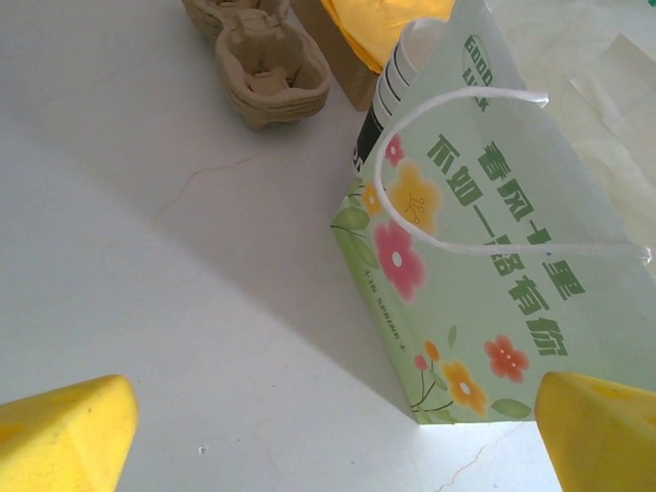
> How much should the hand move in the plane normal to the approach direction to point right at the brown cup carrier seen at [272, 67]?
left 6.6cm, up 5.8cm
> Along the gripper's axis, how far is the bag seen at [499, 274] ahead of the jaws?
12.7cm
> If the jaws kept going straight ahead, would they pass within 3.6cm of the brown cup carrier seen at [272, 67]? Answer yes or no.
no
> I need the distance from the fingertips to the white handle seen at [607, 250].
13.6cm
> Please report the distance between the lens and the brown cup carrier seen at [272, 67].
43.8cm
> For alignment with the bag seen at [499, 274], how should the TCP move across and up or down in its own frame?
right 9.3cm, down 4.0cm
